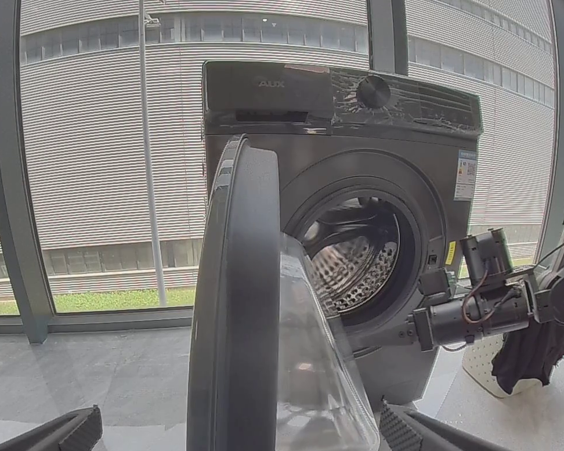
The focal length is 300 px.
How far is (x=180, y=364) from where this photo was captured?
91.7cm

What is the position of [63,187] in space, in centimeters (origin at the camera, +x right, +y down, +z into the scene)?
(-83.2, -16.9, 97.8)

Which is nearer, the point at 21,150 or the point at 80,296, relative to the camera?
the point at 21,150

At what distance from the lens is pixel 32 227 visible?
948mm

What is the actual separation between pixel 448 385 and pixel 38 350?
1.507 meters

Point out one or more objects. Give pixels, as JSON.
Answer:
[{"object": "dark clothes", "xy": [537, 350]}, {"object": "door", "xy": [236, 361]}]

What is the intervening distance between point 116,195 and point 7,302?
2.437 ft

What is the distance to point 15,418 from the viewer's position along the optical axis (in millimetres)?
551

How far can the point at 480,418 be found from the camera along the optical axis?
0.707m

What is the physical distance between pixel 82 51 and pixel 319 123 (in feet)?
3.263

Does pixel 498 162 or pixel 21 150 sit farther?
pixel 498 162

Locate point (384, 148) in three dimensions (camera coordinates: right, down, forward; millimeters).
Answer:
(190, -142, 550)

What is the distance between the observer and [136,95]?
3.237ft

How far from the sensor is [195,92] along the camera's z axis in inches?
40.76

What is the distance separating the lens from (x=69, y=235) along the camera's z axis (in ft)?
3.353

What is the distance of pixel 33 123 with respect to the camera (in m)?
0.891

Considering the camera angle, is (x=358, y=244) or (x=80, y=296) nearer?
(x=358, y=244)

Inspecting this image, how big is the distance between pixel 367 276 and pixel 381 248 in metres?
0.077
